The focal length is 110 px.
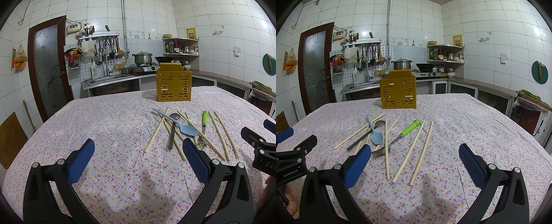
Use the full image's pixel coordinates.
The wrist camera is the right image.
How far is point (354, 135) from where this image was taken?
0.269m

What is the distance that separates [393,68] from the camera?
1634mm

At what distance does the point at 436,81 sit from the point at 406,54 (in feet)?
2.469

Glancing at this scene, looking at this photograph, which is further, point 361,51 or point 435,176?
point 361,51

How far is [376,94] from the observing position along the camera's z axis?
1.164 metres

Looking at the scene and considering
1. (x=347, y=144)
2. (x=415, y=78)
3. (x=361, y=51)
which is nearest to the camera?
(x=347, y=144)

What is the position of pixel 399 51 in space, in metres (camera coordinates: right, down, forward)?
(-0.255, -1.046, 1.585)

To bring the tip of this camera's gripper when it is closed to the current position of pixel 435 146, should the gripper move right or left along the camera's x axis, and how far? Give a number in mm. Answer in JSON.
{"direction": "right", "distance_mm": 47}

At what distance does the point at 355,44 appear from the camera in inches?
43.76

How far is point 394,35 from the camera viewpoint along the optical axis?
142.6 cm

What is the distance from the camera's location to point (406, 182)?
146 millimetres

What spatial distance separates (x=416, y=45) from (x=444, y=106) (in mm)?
1755

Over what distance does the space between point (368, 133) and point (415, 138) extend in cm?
13.0

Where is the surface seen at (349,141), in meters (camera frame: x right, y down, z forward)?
(-0.173, 0.078, 0.241)

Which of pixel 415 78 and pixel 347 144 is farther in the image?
pixel 415 78

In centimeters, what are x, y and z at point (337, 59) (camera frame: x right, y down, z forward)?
(-109.3, -75.6, 107.3)

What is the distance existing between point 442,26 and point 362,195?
286.2 cm

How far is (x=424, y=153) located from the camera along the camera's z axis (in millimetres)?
209

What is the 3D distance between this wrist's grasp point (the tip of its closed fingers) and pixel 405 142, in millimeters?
125

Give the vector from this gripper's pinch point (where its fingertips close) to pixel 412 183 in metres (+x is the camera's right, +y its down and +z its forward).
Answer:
(-0.003, 0.077, 0.016)

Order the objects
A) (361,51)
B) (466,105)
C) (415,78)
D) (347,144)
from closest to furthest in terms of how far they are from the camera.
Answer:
(347,144)
(415,78)
(466,105)
(361,51)

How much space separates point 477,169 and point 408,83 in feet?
1.278

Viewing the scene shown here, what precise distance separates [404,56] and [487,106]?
1654 millimetres

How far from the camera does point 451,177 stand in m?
0.148

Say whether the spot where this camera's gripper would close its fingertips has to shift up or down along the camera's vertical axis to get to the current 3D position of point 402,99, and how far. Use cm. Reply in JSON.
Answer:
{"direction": "up", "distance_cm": 9.4}

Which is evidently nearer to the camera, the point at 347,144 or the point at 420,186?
the point at 420,186

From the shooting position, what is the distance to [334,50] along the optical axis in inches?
39.97
